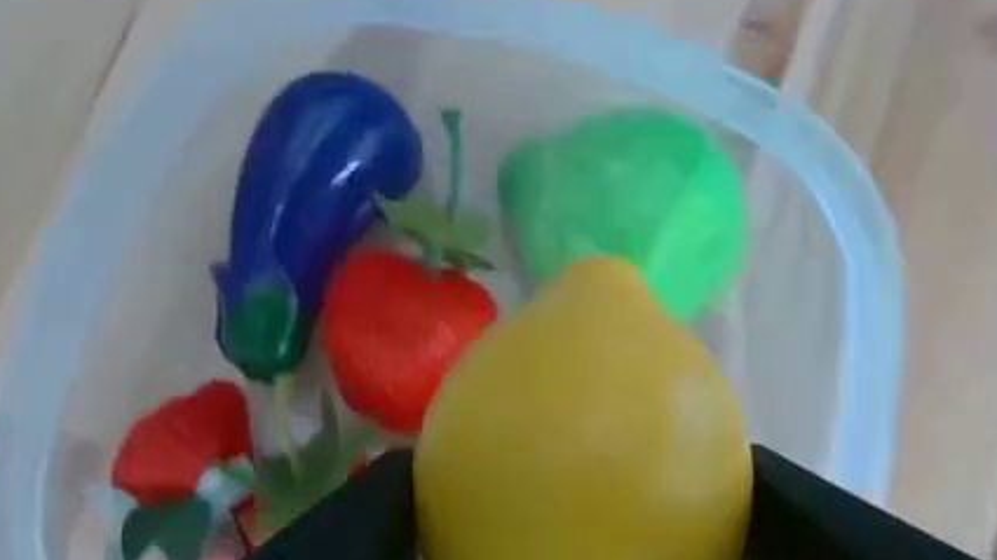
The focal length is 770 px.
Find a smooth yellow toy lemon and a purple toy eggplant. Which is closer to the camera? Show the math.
Smooth yellow toy lemon: pixel (582, 490), depth ≈ 8.2 cm
Purple toy eggplant: pixel (306, 174), depth ≈ 16.2 cm
Comparison: 8.2 < 16.2
Answer: smooth yellow toy lemon
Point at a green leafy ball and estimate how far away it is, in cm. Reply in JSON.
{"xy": [627, 205], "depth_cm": 15.1}
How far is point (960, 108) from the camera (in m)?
0.20
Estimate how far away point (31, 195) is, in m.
0.20
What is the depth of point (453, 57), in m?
0.21
